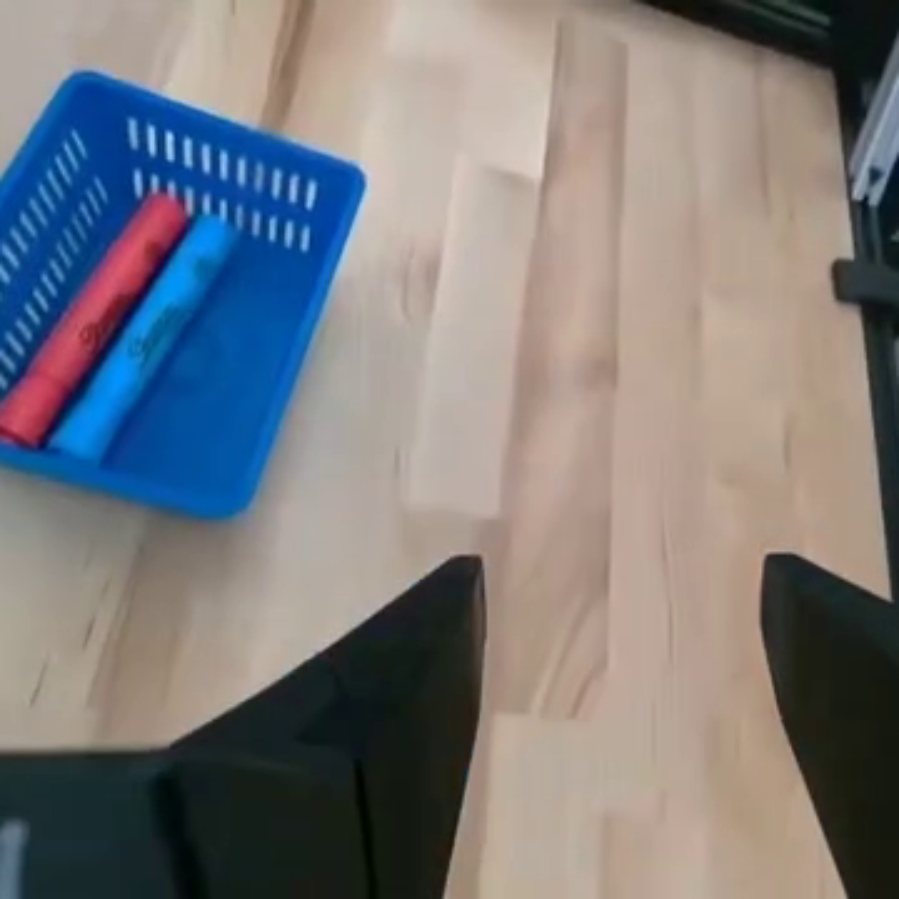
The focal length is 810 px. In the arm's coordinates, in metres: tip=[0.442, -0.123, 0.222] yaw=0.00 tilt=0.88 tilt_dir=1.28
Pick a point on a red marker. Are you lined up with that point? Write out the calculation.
Red marker: pixel (68, 353)
Where the gripper would land if it went straight down: (389, 778)
Error right in the image ≈ -0.137 m
Error up in the image ≈ 0.140 m
Image right, in the arm's axes = (cos(yaw), sin(yaw)) = (cos(0.00), sin(0.00)) = (1.000, 0.000)
Image up, in the arm's axes = (-sin(yaw), cos(yaw)) = (0.000, 1.000)
Move = error right × image right + error up × image up = -0.137 × (1.000, 0.000) + 0.140 × (0.000, 1.000) = (-0.137, 0.140) m
Goal = tip + move = (0.442, -0.123) + (-0.137, 0.140) = (0.305, 0.017) m
Distance to move = √((-0.137)² + 0.140²) = 0.196 m
Lined up (within 0.02 m)? 0.196 ≥ 0.02, so no
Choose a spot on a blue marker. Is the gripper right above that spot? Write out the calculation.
Blue marker: pixel (86, 433)
Where the gripper would land if it went straight down: (389, 778)
Error right in the image ≈ -0.124 m
Error up in the image ≈ 0.109 m
Image right, in the arm's axes = (cos(yaw), sin(yaw)) = (cos(0.00), sin(0.00)) = (1.000, 0.000)
Image up, in the arm's axes = (-sin(yaw), cos(yaw)) = (0.000, 1.000)
Move = error right × image right + error up × image up = -0.124 × (1.000, 0.000) + 0.109 × (0.000, 1.000) = (-0.124, 0.109) m
Goal = tip + move = (0.442, -0.123) + (-0.124, 0.109) = (0.318, -0.014) m
Distance to move = √((-0.124)² + 0.109²) = 0.165 m
Lined up (within 0.02 m)? 0.165 ≥ 0.02, so no
